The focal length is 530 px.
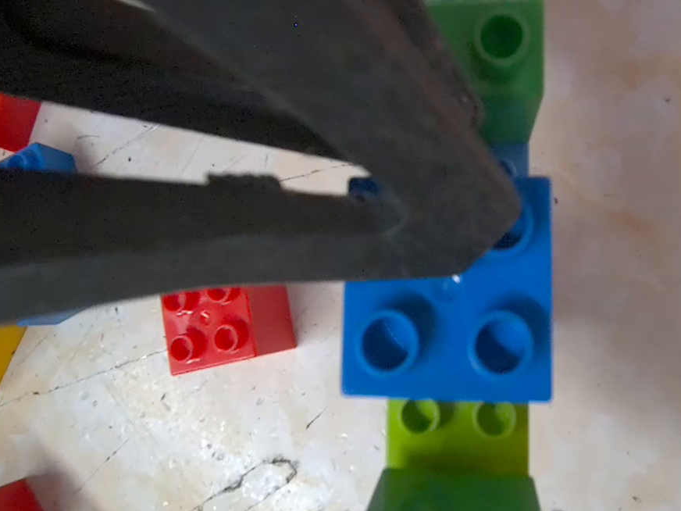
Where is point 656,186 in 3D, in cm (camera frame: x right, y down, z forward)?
(12.5, -2.6, 19.0)

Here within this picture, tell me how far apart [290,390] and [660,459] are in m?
0.147

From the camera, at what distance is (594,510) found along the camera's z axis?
0.186 m

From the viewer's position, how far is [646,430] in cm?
18.3

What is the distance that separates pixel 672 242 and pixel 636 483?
0.087 m

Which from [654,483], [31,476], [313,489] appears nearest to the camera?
[654,483]

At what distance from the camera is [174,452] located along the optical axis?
9.23 inches

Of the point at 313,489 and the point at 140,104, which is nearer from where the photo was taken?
the point at 140,104

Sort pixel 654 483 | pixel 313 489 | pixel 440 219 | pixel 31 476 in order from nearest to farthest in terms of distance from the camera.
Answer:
pixel 440 219, pixel 654 483, pixel 313 489, pixel 31 476

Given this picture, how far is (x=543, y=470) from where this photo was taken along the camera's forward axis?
0.630 ft

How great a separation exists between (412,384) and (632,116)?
173 millimetres

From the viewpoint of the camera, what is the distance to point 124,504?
0.238 metres

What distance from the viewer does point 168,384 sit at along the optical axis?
0.238m

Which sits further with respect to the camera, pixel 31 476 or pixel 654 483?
pixel 31 476

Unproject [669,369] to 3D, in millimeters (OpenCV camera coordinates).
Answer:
(126, 41, 182)

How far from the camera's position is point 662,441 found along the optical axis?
0.181 m

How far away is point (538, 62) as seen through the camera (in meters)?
0.086

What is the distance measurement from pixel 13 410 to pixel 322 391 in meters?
0.138

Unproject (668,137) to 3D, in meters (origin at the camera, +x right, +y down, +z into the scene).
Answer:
(0.131, -0.044, 0.190)

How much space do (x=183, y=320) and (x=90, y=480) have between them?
3.80 inches

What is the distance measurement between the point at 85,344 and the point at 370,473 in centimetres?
13.4

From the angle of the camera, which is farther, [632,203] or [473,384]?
[632,203]

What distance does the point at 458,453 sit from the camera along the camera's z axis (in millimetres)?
104
